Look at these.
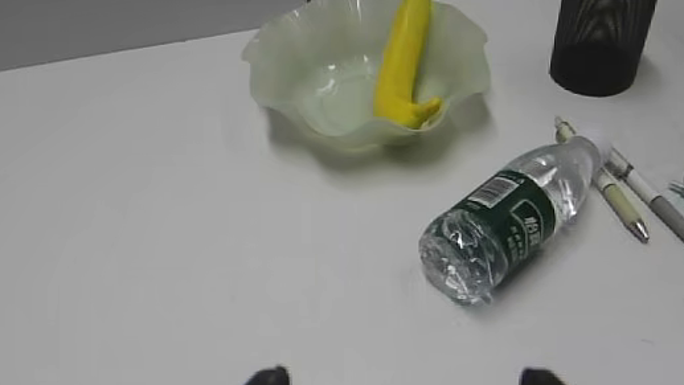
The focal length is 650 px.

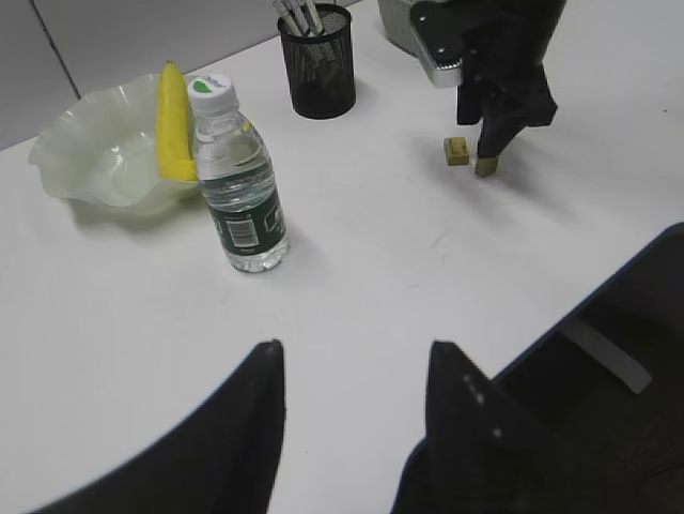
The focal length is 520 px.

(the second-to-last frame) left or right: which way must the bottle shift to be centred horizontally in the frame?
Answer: Left
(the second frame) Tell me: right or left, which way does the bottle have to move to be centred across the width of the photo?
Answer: Right
